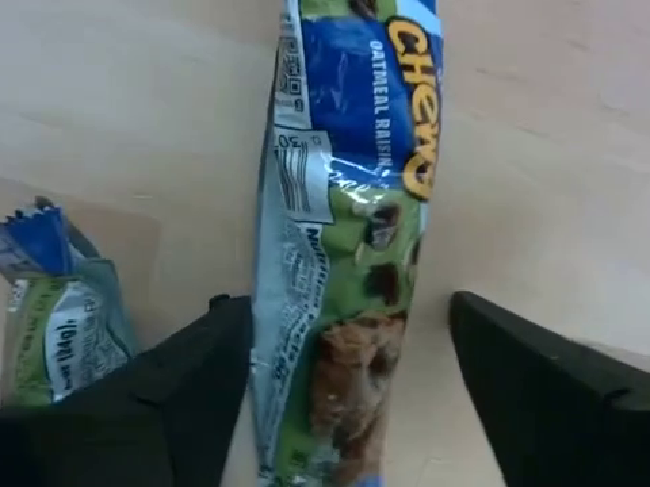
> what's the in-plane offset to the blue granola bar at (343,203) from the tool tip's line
6 mm to the left and 34 mm up.
